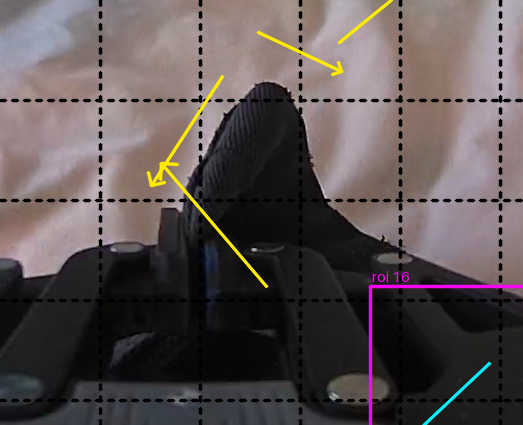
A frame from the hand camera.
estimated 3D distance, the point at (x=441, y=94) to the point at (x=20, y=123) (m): 0.204
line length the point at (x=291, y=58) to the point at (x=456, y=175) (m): 0.103
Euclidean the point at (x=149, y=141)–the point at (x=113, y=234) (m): 0.051
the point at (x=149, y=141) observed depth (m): 0.263
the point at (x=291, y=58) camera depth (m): 0.274
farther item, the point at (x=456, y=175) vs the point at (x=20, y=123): point at (x=20, y=123)
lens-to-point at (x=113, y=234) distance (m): 0.235
